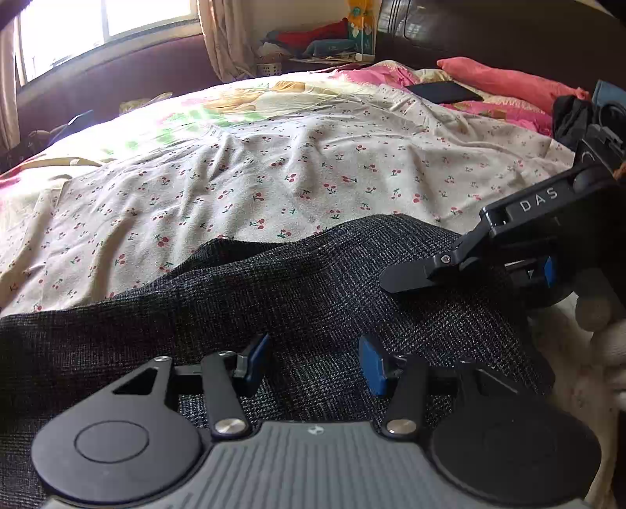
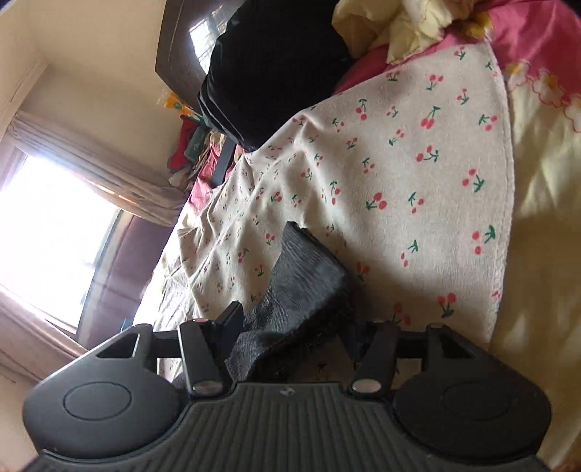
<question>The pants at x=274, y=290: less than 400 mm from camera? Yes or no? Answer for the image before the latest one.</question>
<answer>yes</answer>
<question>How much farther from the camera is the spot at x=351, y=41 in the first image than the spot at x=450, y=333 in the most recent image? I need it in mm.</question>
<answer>1209 mm</answer>
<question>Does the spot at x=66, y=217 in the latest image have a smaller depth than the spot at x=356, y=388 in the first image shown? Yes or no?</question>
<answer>no</answer>
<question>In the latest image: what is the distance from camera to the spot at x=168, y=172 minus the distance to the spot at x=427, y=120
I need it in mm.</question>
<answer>about 1953 mm</answer>
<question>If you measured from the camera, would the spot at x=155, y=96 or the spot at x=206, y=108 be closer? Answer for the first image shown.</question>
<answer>the spot at x=206, y=108</answer>
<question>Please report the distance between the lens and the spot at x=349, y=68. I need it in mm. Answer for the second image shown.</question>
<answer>about 273 mm</answer>
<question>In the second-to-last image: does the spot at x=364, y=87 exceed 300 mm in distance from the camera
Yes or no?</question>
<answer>yes</answer>
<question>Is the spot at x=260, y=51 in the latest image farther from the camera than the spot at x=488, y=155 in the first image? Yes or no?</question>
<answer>no</answer>
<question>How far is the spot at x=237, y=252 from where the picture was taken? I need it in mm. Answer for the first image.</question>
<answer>about 203 mm</answer>
